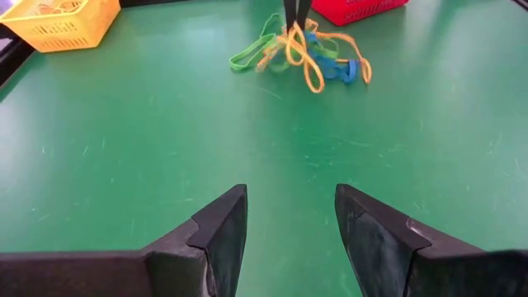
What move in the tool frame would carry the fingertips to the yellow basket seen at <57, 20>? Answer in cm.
28.9 left, then 9.9 up, then 29.2 forward

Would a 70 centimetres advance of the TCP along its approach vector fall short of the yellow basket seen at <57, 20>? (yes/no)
No.

